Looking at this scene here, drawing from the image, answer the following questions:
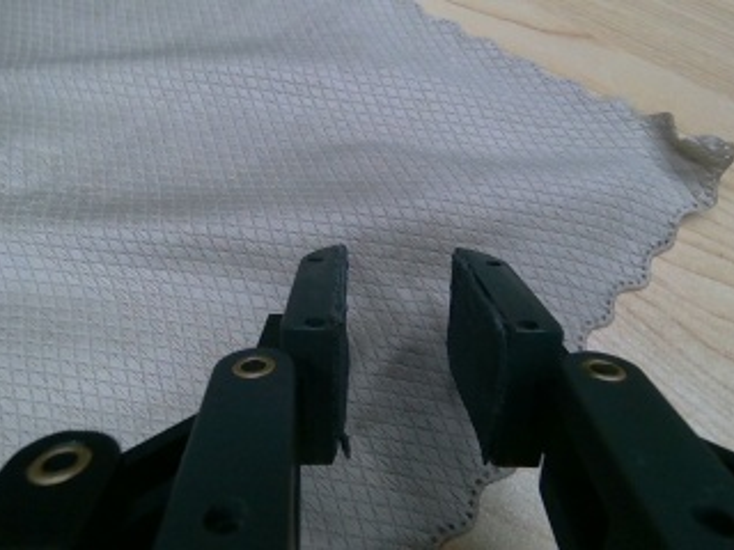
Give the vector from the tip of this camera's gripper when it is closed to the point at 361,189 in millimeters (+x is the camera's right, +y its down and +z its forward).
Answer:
(-9, -28, 12)

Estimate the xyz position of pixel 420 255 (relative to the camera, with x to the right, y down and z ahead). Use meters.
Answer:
(0.011, -0.004, 0.106)

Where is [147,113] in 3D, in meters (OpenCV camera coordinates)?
(-0.061, -0.045, 0.136)

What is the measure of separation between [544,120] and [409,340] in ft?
0.267

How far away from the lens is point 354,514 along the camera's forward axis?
8.6 cm

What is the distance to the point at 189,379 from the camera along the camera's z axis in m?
0.100

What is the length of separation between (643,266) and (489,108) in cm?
5.9

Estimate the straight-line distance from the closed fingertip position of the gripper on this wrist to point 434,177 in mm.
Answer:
38

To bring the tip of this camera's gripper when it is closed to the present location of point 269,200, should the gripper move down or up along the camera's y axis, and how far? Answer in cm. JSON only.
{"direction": "up", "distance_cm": 2.5}

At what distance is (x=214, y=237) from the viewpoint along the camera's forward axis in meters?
0.121

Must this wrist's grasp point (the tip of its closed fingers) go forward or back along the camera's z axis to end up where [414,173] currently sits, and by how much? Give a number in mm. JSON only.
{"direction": "forward", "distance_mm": 18}

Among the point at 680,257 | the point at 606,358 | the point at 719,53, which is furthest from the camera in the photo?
the point at 719,53

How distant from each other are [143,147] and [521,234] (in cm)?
9.9

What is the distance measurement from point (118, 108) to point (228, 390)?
0.355 ft

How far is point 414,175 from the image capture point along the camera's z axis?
13.0 centimetres

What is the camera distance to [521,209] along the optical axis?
0.371ft

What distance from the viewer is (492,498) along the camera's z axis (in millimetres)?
87

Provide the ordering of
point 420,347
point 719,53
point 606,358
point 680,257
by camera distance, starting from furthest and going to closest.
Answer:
point 719,53, point 680,257, point 420,347, point 606,358

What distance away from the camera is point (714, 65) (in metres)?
0.152

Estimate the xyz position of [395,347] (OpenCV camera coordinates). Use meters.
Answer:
(0.006, 0.014, 0.097)

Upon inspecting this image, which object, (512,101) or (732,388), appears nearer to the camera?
(732,388)

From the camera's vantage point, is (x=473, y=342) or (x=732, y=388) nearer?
(x=473, y=342)

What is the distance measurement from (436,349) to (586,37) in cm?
11.9

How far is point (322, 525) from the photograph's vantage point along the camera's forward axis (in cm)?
8.4

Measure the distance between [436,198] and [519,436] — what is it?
0.059 meters

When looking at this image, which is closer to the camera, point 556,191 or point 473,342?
point 473,342

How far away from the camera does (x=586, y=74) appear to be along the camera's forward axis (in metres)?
0.149
